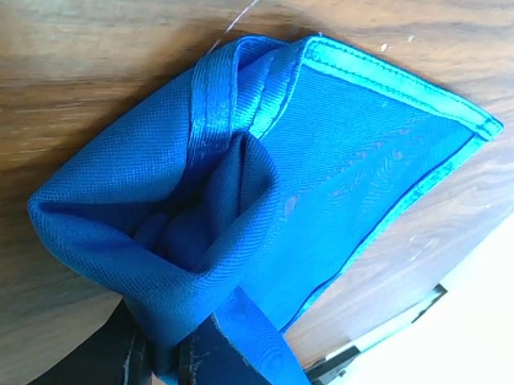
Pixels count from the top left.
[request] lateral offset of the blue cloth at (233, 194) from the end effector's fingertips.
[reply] 1.6 centimeters to the right
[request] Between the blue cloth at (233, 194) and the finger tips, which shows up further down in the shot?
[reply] the finger tips
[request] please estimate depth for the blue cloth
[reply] ~10.7 centimeters
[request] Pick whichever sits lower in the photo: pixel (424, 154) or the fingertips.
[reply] the fingertips
